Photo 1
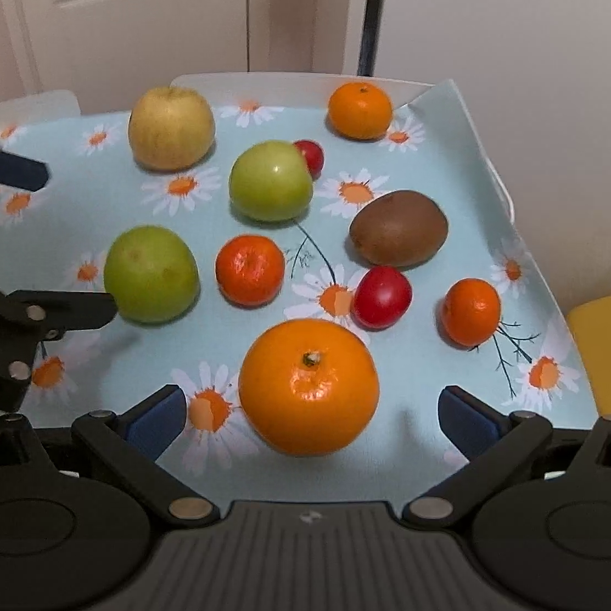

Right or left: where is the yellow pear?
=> left
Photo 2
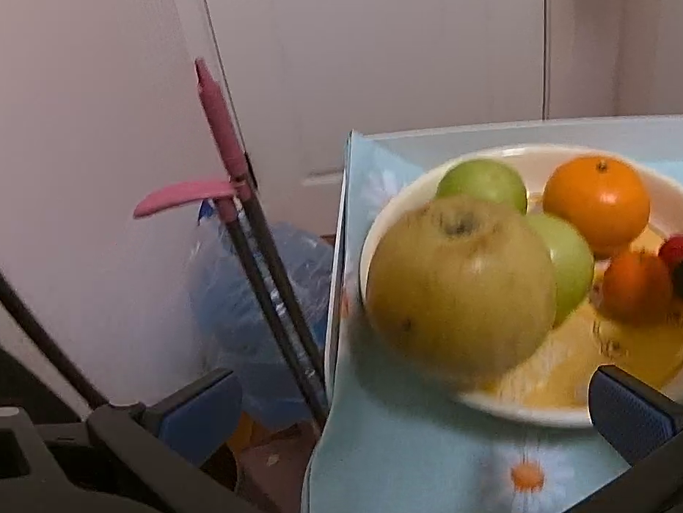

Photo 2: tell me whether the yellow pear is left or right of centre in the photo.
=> right
